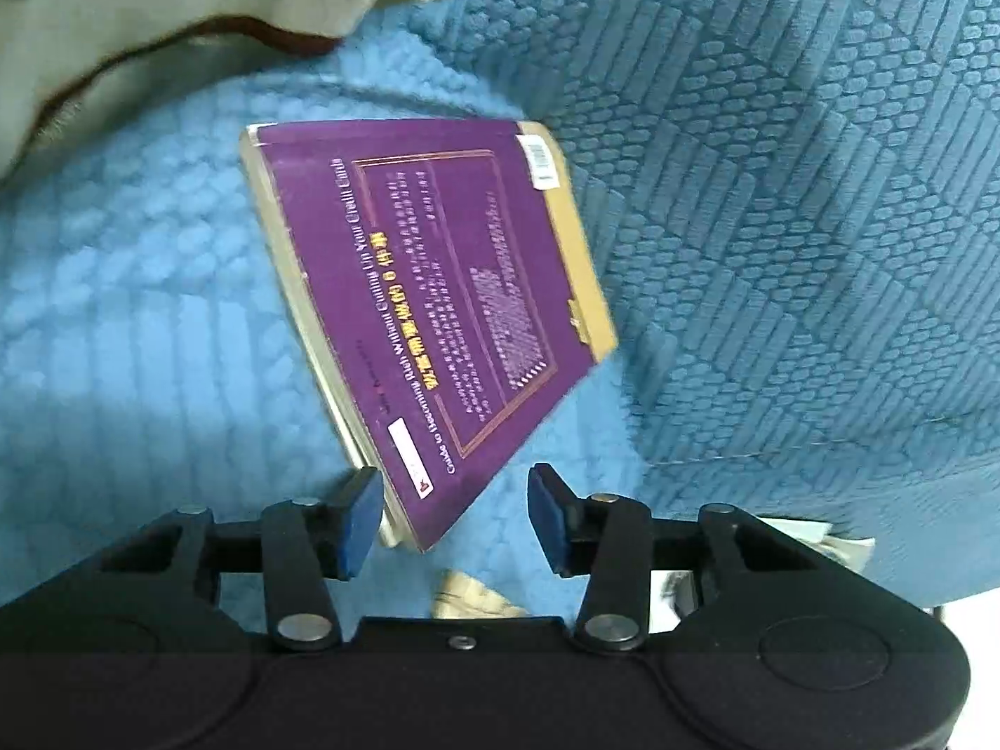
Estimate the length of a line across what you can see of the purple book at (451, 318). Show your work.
True span: about 15.5 cm
Edges: (391, 119), (498, 472)
Span in pixels = sqrt((498 - 391)^2 + (472 - 119)^2) = 369 px
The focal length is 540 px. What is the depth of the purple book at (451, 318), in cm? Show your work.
Depth = focal length * true span / span in pixels = 540 * 15.5 / 369 = 22.7 cm
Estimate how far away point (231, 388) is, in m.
0.15
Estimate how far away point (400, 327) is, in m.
0.20
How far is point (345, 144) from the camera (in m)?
0.18
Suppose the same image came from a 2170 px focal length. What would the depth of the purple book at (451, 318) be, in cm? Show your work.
Depth = focal length * true span / span in pixels = 2170 * 15.5 / 369 = 91.2 cm
